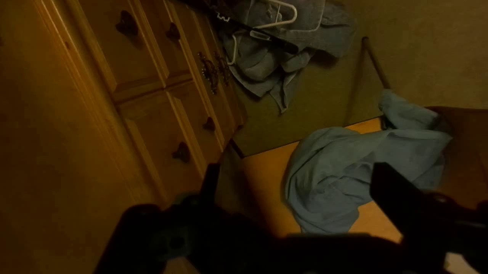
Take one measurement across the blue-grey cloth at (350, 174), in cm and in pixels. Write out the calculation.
Real size ≈ 34.1 cm
Opposite edges: (290, 209), (437, 124)
Size in the image = √((437 − 290)² + (209 − 124)²) = 170 px
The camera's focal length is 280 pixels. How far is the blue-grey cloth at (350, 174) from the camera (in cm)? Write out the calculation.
Depth = focal length × real size ÷ size in the image = 280 × 34.1 ÷ 170 = 56.2 cm
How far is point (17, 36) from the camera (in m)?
0.270
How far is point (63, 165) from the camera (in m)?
0.310
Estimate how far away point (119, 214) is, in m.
0.320
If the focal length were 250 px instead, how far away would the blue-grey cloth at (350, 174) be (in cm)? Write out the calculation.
Depth = focal length × real size ÷ size in the image = 250 × 34.1 ÷ 170 = 50.1 cm
